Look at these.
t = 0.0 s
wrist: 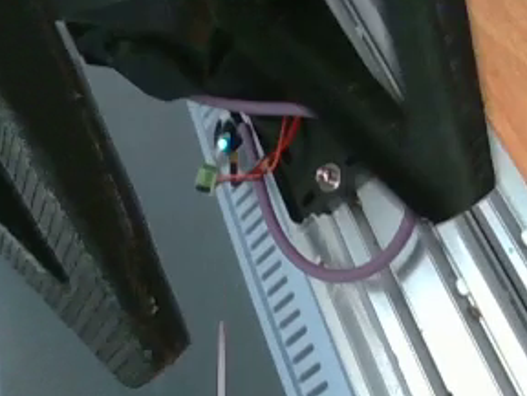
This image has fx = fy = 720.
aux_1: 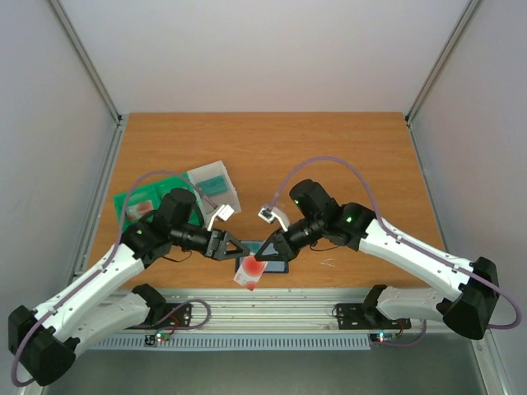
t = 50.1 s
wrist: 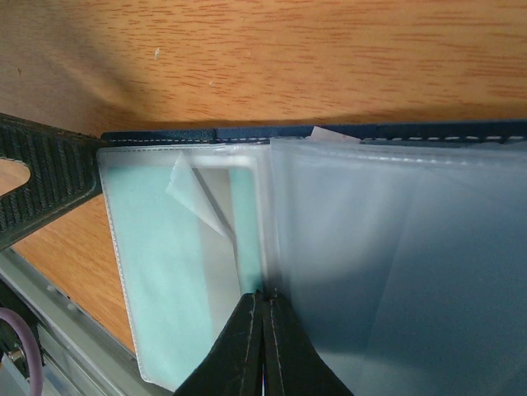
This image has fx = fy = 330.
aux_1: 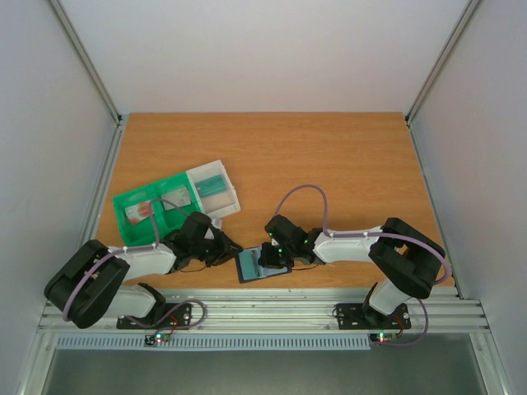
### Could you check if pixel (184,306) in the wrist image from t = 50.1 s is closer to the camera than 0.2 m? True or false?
true

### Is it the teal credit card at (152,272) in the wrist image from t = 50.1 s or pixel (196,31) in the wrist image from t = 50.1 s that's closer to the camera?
Closer: pixel (196,31) in the wrist image from t = 50.1 s

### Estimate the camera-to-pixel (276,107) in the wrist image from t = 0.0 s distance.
Roughly 0.415 m.

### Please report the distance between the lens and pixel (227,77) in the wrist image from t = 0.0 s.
Its depth is about 0.389 m.

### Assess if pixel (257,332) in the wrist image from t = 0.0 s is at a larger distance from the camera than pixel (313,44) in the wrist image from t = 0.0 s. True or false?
true

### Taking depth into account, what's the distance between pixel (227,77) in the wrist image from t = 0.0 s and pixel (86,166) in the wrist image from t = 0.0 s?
Estimated: 0.316 m.

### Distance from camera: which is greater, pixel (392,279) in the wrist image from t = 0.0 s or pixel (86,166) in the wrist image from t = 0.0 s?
Pixel (392,279) in the wrist image from t = 0.0 s is the farther one.

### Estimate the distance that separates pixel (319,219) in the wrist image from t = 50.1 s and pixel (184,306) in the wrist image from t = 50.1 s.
0.060 m or so.

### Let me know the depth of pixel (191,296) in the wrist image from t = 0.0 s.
Around 0.472 m.

